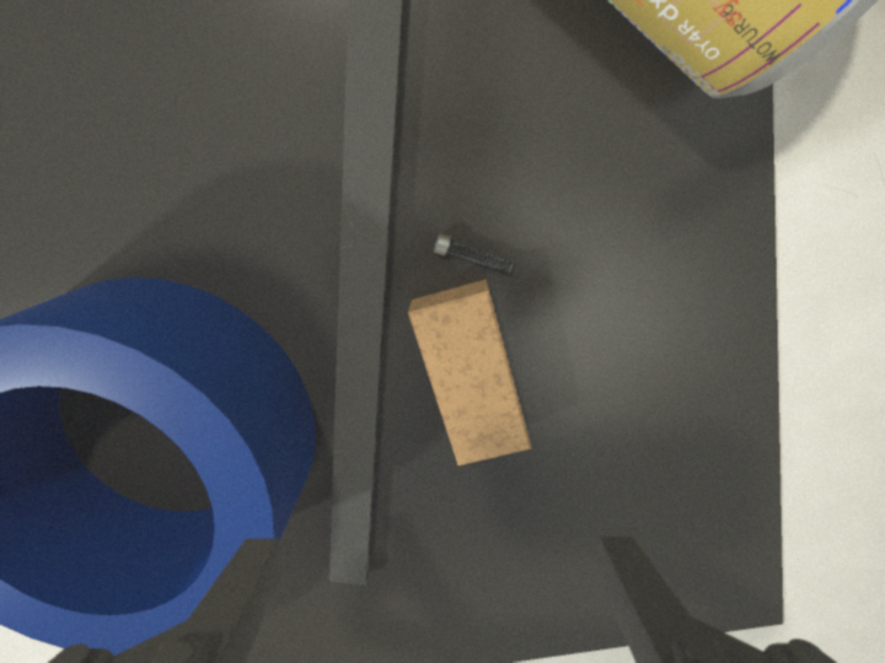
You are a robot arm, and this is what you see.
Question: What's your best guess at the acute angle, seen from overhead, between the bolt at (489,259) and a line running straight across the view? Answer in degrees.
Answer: 18°

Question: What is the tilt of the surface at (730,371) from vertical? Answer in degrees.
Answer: 90°

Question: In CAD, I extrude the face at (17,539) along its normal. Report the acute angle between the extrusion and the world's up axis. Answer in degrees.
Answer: 90°

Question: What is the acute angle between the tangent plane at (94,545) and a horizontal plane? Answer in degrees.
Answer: 90°

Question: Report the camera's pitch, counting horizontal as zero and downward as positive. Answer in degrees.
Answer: 70°

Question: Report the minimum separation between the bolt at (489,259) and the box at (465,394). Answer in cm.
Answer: 0.4 centimeters

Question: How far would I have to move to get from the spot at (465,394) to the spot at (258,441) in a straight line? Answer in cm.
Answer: 6.3 centimeters

